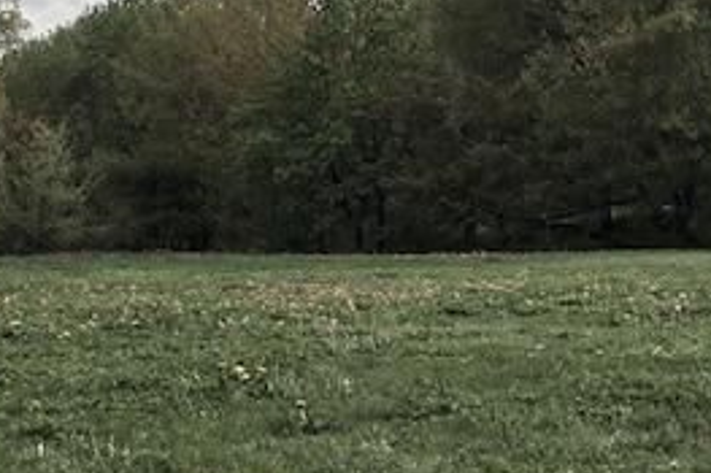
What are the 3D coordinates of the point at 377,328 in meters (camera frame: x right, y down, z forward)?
(0.26, 1.03, 13.22)

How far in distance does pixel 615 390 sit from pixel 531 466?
7.26 feet

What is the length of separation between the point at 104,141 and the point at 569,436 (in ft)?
170

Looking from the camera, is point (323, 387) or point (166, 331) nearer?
point (323, 387)

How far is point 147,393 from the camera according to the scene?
10.5 meters

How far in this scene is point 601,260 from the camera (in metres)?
23.6

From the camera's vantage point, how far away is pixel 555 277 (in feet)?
61.0

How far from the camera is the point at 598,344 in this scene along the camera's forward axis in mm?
11686

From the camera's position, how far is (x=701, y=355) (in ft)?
35.1

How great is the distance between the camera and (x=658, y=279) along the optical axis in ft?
56.3

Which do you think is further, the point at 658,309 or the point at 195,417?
the point at 658,309

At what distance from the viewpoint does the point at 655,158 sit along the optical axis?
3582 centimetres

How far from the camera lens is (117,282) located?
803 inches

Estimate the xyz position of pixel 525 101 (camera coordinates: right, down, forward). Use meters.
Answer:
(5.86, -4.66, 39.69)

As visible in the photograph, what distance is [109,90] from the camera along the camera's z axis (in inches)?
2321

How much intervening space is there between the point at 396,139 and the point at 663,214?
10739 millimetres

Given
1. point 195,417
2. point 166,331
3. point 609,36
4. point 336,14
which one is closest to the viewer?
point 195,417

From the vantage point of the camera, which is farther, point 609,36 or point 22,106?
point 22,106

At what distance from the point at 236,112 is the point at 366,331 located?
111 feet

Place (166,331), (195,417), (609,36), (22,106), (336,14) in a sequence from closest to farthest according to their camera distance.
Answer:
(195,417)
(166,331)
(609,36)
(336,14)
(22,106)

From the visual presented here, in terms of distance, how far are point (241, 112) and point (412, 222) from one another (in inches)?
316

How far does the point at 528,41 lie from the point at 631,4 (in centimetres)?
521

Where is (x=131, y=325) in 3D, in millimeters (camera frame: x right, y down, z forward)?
(-2451, 982, 13409)
